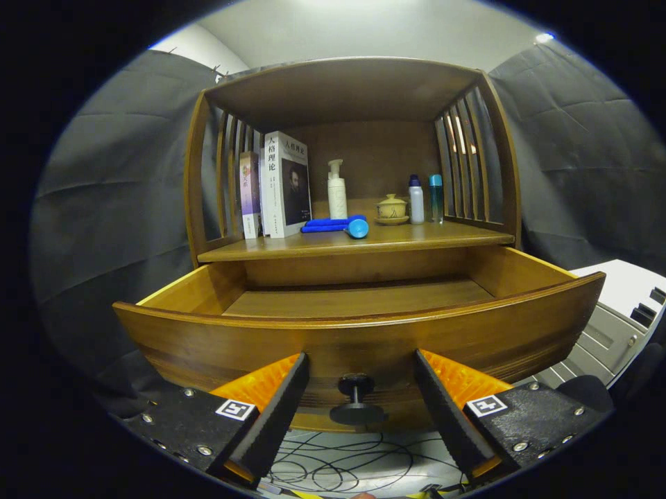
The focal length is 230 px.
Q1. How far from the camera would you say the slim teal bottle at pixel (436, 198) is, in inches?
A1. 20.3

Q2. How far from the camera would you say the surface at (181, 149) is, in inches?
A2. 31.7

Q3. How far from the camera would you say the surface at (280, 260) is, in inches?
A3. 18.4

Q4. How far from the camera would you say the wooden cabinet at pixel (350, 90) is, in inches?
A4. 14.9

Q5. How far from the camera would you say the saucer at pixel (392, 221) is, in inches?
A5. 20.0

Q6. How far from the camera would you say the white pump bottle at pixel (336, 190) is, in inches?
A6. 20.9

